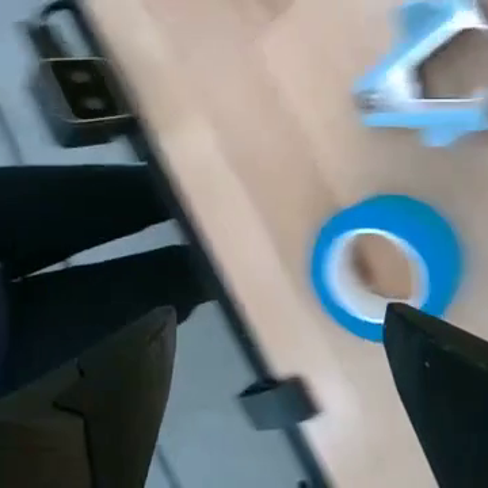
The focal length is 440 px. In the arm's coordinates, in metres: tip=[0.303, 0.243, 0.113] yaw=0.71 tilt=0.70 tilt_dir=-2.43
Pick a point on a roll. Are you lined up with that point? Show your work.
Roll: at (395, 217)
Going straight down, the gripper lands at: (402, 239)
Error right in the picture ~ -0.004 m
Error up in the picture ~ 0.007 m
Picture right, in the arm's axes = (cos(yaw), sin(yaw)) = (cos(0.71), sin(0.71)) = (0.758, 0.652)
Picture up, in the arm's axes = (-sin(yaw), cos(yaw)) = (-0.652, 0.758)
Move = error right * picture right + error up * picture up = -0.004 * (0.758, 0.652) + 0.007 * (-0.652, 0.758) = (-0.008, 0.003) m
Goal = tip + move = (0.303, 0.243) + (-0.008, 0.003) = (0.295, 0.246) m
Length of the move = sqrt((-0.008)**2 + 0.003**2) = 0.009 m
Lined up (within 0.02 m)? 0.009 < 0.02, so yes
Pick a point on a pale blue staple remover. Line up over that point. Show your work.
Pale blue staple remover: at (395, 106)
Going straight down, the gripper lands at: (402, 239)
Error right in the picture ~ -0.013 m
Error up in the picture ~ 0.047 m
Picture right, in the arm's axes = (cos(yaw), sin(yaw)) = (cos(0.71), sin(0.71)) = (0.758, 0.652)
Picture up, in the arm's axes = (-sin(yaw), cos(yaw)) = (-0.652, 0.758)
Move = error right * picture right + error up * picture up = -0.013 * (0.758, 0.652) + 0.047 * (-0.652, 0.758) = (-0.040, 0.027) m
Goal = tip + move = (0.303, 0.243) + (-0.040, 0.027) = (0.263, 0.270) m
Length of the move = sqrt((-0.040)**2 + 0.027**2) = 0.048 m
Lined up before the move (within 0.02 m)? 0.048 >= 0.02, so no
